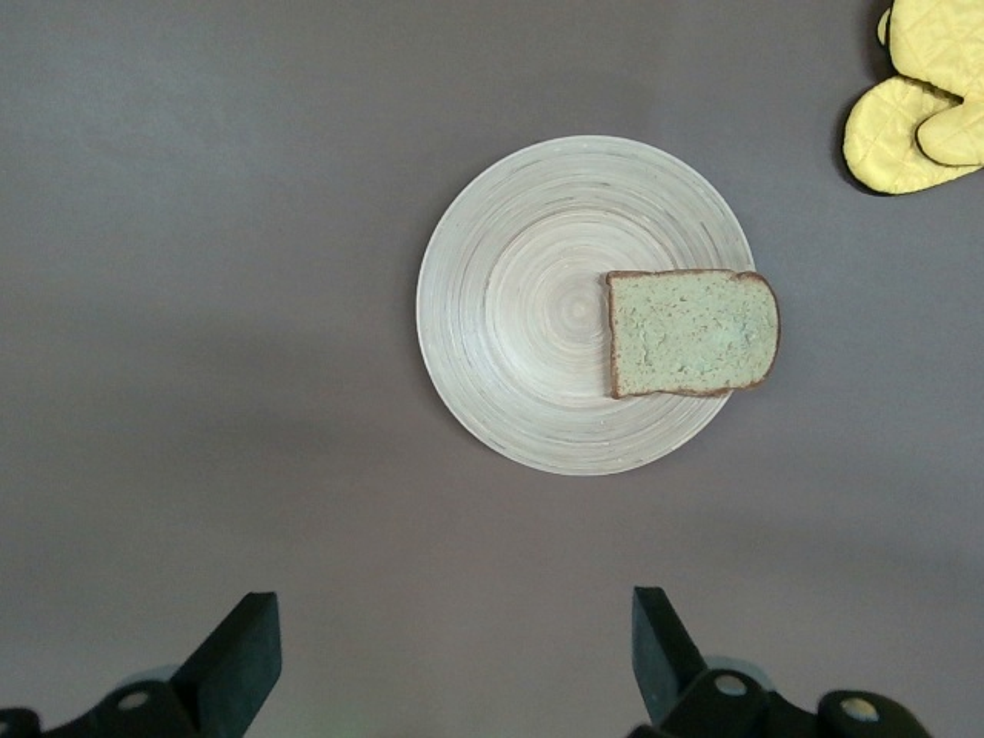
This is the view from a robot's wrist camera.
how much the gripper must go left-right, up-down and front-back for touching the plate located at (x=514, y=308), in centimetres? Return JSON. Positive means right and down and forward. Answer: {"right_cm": 2.6, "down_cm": -9.0, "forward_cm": 40.2}
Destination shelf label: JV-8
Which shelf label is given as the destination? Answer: The destination shelf label is JV-8.
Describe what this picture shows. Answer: A slice of bread rests partly over the right edge of a round, pale plate on a grey surface, with yellow quilted mitts at the top right and two dark gripper fingers at the bottom.
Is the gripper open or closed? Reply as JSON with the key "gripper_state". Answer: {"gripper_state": "open"}
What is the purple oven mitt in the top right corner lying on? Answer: The mitt in the top right corner is yellow, not purple, and it lies on a grey surface.
